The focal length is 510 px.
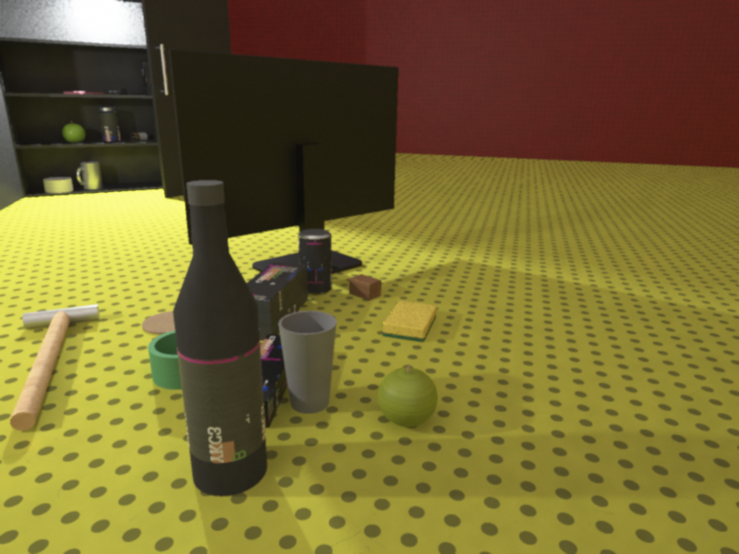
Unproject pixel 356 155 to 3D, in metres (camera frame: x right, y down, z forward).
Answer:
(-0.032, -0.288, 1.214)

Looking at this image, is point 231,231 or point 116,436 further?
point 231,231

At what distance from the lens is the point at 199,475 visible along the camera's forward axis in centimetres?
50.3

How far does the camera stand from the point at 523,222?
167.1 cm

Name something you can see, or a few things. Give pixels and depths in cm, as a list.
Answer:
- cup [308, 358]: 60.5 cm
- bottle [219, 355]: 45.5 cm
- block [365, 287]: 99.8 cm
- sponge [409, 321]: 84.8 cm

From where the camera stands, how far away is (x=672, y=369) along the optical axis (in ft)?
2.488

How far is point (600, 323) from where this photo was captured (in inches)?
35.98

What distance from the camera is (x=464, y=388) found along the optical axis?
0.701 meters

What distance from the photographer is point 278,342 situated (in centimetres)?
74.1

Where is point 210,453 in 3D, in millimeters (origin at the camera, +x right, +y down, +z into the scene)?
(-152, 168, 487)

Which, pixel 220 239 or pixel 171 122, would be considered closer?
pixel 220 239

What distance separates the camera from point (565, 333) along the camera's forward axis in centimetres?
87.1

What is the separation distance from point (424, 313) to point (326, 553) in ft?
1.615

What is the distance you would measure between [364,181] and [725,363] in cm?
81.5

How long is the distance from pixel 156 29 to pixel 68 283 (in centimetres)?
116.6

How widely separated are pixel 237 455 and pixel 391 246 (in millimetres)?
942

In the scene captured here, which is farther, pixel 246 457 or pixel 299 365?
pixel 299 365

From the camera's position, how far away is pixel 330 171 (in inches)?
46.18
